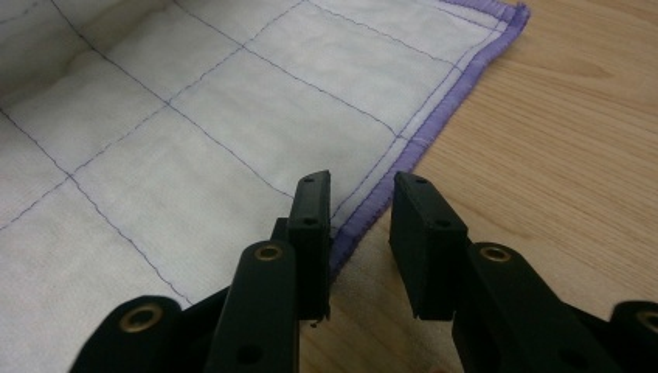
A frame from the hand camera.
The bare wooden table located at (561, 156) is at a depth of 12.7 cm.
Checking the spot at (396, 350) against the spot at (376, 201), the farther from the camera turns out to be the spot at (376, 201).
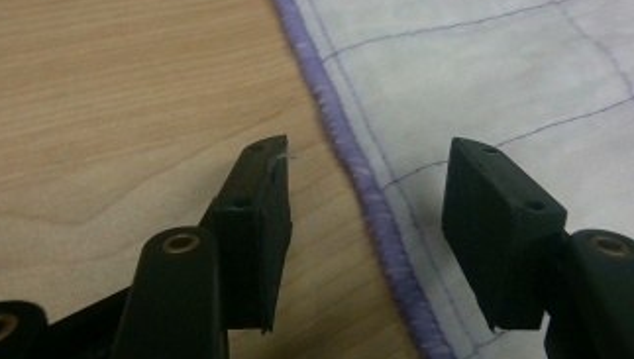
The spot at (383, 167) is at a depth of 11.8 cm.
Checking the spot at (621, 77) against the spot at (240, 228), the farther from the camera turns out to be the spot at (621, 77).
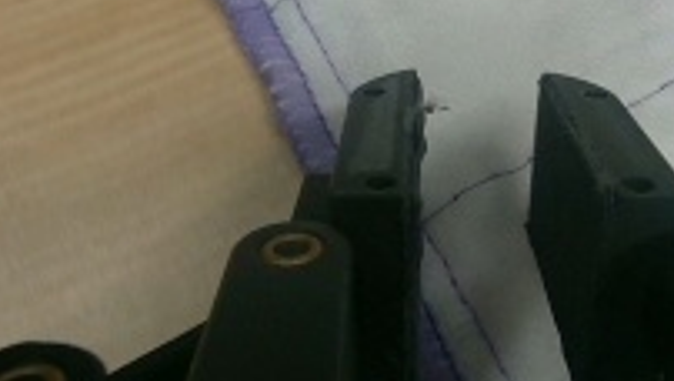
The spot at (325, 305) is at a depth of 6.5 cm.
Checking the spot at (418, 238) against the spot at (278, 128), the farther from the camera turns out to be the spot at (278, 128).
